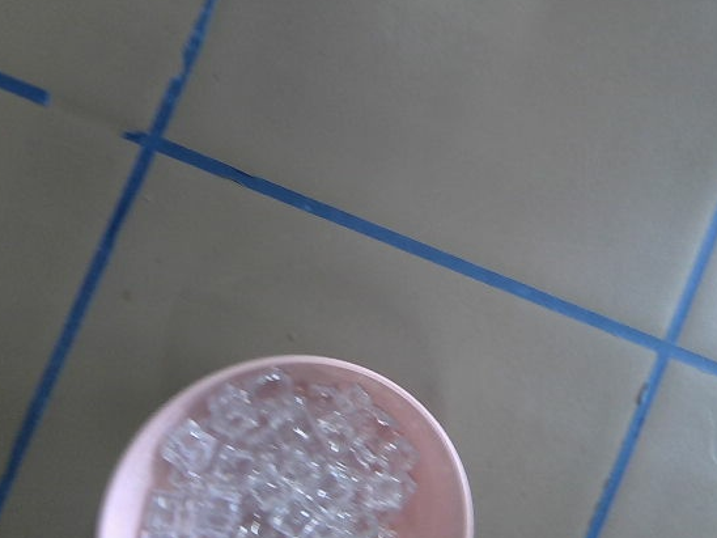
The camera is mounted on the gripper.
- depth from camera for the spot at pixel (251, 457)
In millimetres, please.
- Approximately 373mm.
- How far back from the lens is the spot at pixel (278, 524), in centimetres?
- 36.9cm or so.
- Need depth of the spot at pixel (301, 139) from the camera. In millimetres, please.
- 416mm.
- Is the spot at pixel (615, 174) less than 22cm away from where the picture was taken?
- No.
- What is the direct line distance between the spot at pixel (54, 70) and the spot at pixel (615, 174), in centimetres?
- Roughly 39.7cm in a straight line.
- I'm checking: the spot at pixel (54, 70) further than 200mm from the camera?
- Yes.
